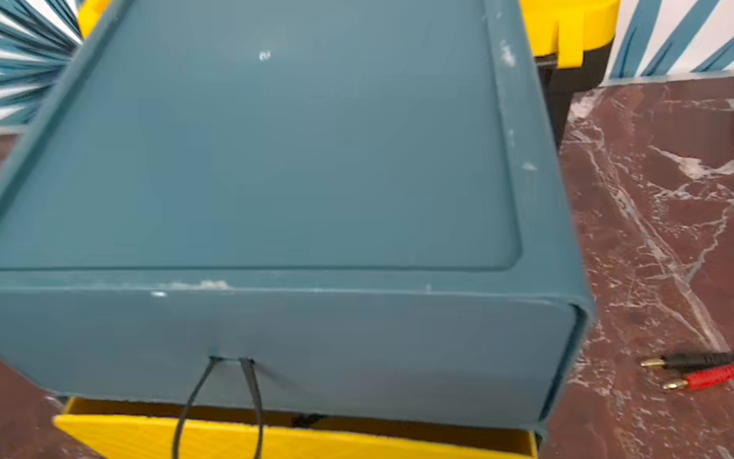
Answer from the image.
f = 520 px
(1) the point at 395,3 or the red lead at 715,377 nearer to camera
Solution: the point at 395,3
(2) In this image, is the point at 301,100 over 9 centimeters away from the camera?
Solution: yes
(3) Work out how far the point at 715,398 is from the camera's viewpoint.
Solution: 33 centimeters
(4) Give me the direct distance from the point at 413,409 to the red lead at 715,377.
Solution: 24 centimeters
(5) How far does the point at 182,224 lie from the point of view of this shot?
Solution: 15 centimeters
